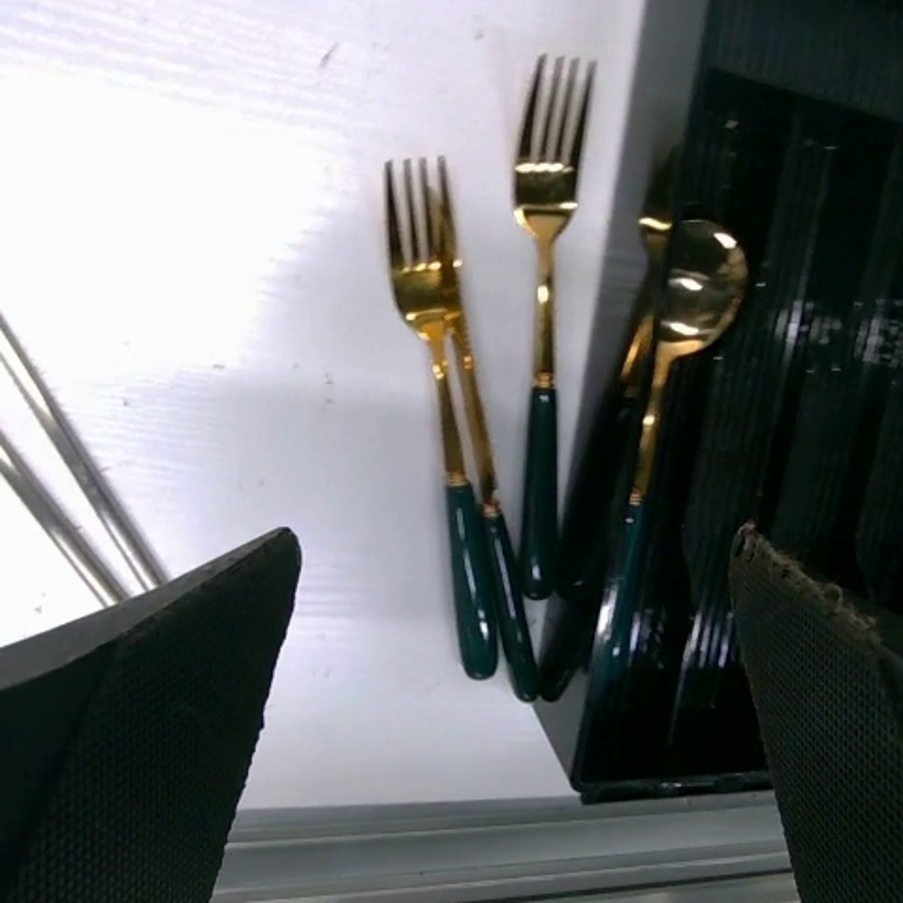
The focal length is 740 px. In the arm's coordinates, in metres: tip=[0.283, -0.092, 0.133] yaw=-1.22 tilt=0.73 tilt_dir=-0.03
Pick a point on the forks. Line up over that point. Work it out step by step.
Forks: pixel (542, 189)
Going straight down, the gripper lands at: (415, 434)
Error right in the picture: about 0.046 m
Error up in the picture: about 0.085 m
Picture right, in the arm's axes = (cos(yaw), sin(yaw)) = (cos(-1.22), sin(-1.22)) = (0.344, -0.939)
Picture up, in the arm's axes = (-sin(yaw), cos(yaw)) = (0.939, 0.344)
Move = error right * picture right + error up * picture up = 0.046 * (0.344, -0.939) + 0.085 * (0.939, 0.344) = (0.096, -0.014) m
Goal = tip + move = (0.283, -0.092) + (0.096, -0.014) = (0.379, -0.106) m
Length of the move = sqrt(0.096^2 + (-0.014)^2) = 0.097 m
Lined up already (within 0.02 m)? 0.097 >= 0.02, so no
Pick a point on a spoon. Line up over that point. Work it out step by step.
Spoon: pixel (700, 283)
Going straight down, the gripper lands at: (415, 434)
Error right in the picture: about 0.088 m
Error up in the picture: about 0.053 m
Picture right, in the arm's axes = (cos(yaw), sin(yaw)) = (cos(-1.22), sin(-1.22)) = (0.344, -0.939)
Picture up, in the arm's axes = (-sin(yaw), cos(yaw)) = (0.939, 0.344)
Move = error right * picture right + error up * picture up = 0.088 * (0.344, -0.939) + 0.053 * (0.939, 0.344) = (0.080, -0.064) m
Goal = tip + move = (0.283, -0.092) + (0.080, -0.064) = (0.363, -0.156) m
Length of the move = sqrt(0.080^2 + (-0.064)^2) = 0.102 m
Lined up already (within 0.02 m)? 0.102 >= 0.02, so no
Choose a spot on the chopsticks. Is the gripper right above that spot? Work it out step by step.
Chopsticks: pixel (47, 418)
Going straight down, the gripper lands at: (415, 434)
Error right in the picture: about -0.115 m
Error up in the picture: about 0.011 m
Picture right, in the arm's axes = (cos(yaw), sin(yaw)) = (cos(-1.22), sin(-1.22)) = (0.344, -0.939)
Picture up, in the arm's axes = (-sin(yaw), cos(yaw)) = (0.939, 0.344)
Move = error right * picture right + error up * picture up = -0.115 * (0.344, -0.939) + 0.011 * (0.939, 0.344) = (-0.029, 0.112) m
Goal = tip + move = (0.283, -0.092) + (-0.029, 0.112) = (0.254, 0.020) m
Length of the move = sqrt((-0.029)^2 + 0.112^2) = 0.116 m
Lined up (within 0.02 m)? 0.116 >= 0.02, so no
